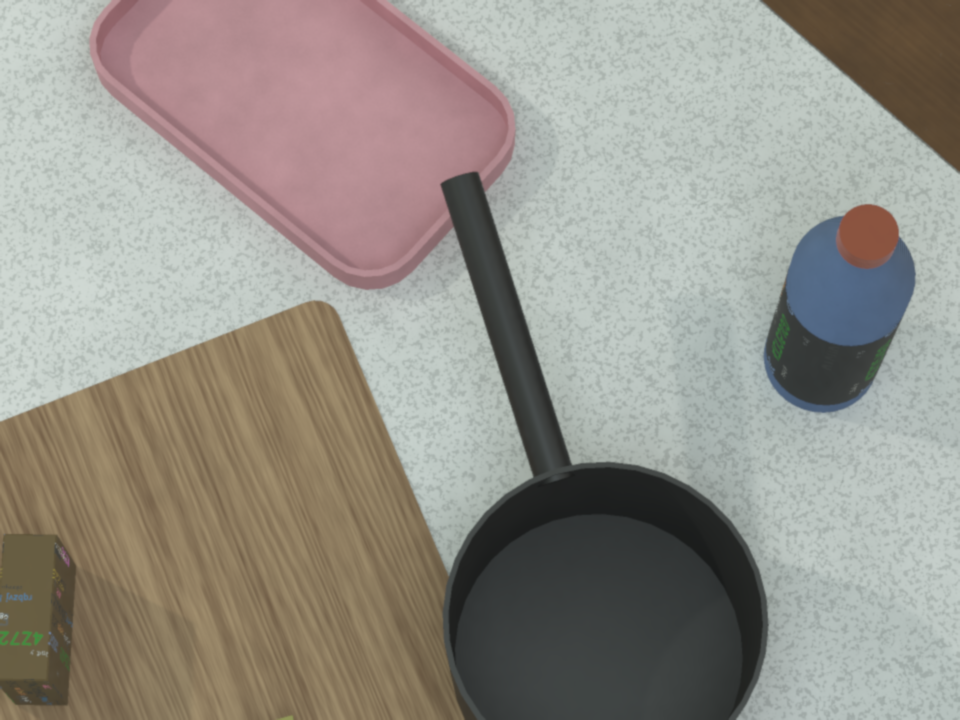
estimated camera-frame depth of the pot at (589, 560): 1.53 m
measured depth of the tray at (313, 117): 1.61 m
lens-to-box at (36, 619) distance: 1.45 m
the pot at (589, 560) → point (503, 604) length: 0.05 m
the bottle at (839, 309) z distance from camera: 1.41 m
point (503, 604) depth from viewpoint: 1.52 m
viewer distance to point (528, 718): 1.50 m
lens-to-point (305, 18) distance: 1.63 m
